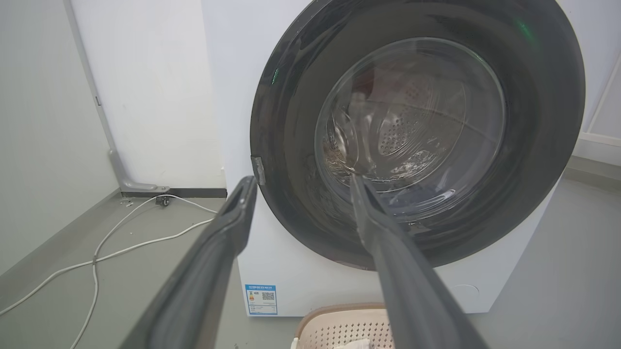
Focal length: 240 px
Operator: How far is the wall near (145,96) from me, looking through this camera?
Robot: 0.908m
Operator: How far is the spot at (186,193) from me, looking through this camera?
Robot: 1.125m
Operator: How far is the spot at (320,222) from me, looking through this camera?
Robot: 0.421m
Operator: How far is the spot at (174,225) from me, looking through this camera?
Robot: 0.968m
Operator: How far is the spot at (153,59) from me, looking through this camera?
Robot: 0.842m
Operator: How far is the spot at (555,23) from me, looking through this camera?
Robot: 0.275m
